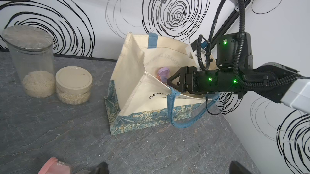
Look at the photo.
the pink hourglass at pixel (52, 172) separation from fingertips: 11.2 inches.
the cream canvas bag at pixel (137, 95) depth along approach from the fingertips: 7.6 inches.
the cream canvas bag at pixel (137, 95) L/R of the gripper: Left.
